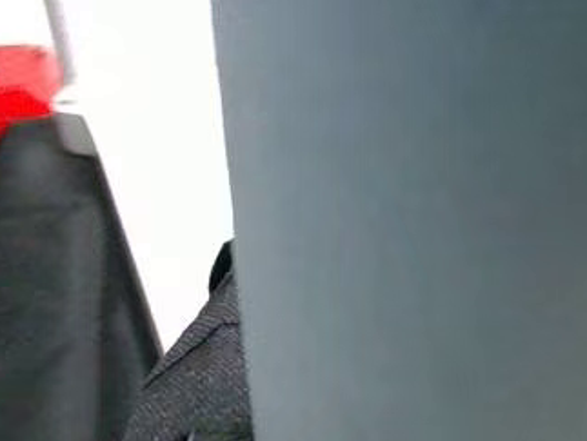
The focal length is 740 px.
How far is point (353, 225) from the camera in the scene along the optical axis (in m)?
0.050

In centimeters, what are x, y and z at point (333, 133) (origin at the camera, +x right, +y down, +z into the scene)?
(0.3, -0.6, 4.7)

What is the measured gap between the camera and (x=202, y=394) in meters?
0.071

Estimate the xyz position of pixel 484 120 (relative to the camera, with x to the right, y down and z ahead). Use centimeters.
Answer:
(1.1, -0.6, 4.2)

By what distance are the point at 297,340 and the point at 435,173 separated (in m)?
0.020

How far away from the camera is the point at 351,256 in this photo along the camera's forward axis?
0.167ft

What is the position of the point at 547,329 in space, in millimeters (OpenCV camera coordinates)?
(17, 7, 48)

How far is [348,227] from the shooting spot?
0.164ft

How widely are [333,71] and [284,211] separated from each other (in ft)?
0.041

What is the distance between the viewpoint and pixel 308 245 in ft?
0.175

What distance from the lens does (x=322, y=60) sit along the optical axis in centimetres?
4.6

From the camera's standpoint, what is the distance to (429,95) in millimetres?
42

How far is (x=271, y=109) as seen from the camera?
0.051 meters

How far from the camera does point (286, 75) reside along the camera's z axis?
48mm
